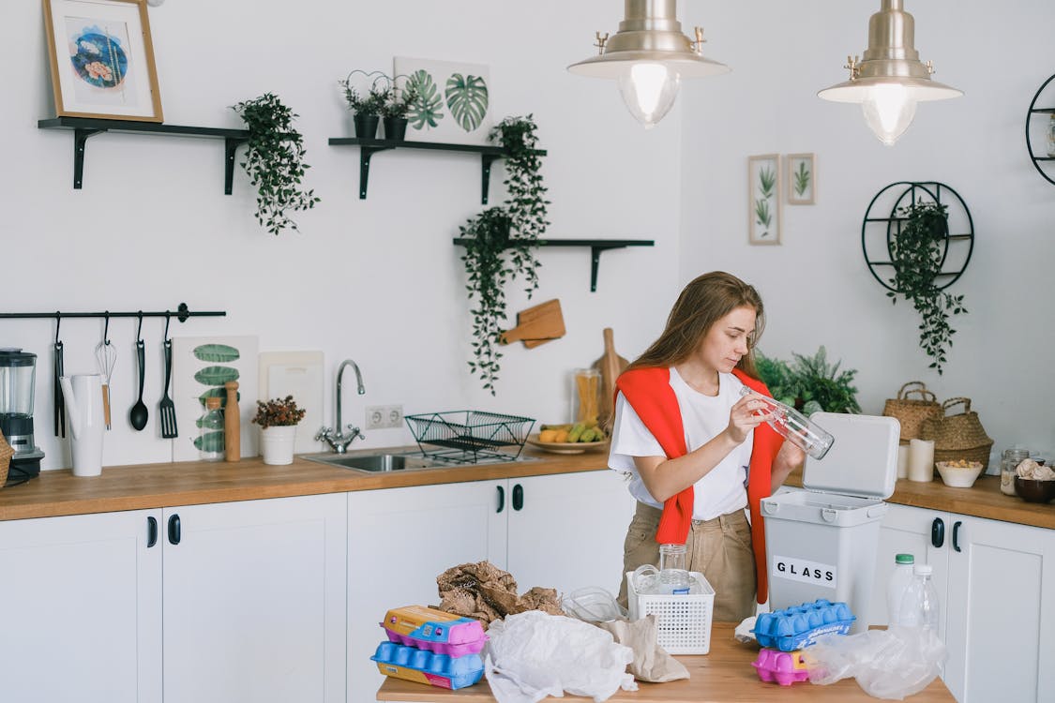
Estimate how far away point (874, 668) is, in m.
2.121
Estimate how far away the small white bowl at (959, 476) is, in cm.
368.4
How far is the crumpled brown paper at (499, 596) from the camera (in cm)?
232.0
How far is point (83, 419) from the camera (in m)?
3.568
